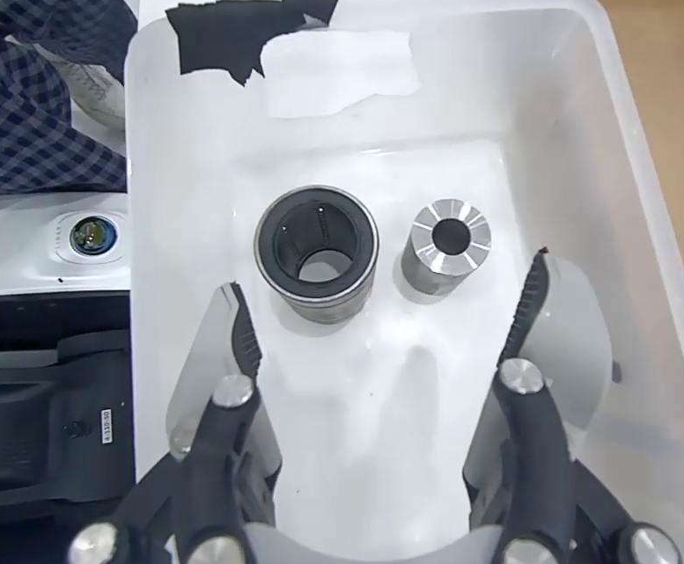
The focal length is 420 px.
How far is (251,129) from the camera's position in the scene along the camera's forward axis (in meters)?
0.233

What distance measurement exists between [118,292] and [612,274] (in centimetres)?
49.1

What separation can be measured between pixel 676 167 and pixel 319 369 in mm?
258

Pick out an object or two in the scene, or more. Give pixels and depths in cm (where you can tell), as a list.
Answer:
- clear bin (635, 125)
- silver collet (447, 248): 19.5 cm
- black ring (316, 252)

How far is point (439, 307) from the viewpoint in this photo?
23.6cm

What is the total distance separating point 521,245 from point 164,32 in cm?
20.3

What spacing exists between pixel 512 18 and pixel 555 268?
0.438 feet

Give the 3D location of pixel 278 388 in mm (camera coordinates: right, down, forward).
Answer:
(-35, 57, 231)

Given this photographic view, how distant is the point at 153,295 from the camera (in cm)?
15.1

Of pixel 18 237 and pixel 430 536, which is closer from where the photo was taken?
pixel 430 536

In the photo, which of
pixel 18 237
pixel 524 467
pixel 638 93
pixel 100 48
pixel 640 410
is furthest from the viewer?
pixel 100 48

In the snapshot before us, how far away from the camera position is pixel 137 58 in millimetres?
167

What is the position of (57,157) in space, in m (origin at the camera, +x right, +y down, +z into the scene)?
(-0.327, -0.143, 0.507)

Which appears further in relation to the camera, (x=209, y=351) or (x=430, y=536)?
(x=430, y=536)

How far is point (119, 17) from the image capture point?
547 millimetres

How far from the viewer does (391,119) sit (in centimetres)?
23.3

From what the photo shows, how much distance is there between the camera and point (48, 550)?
0.499 metres

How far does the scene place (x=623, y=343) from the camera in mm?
163
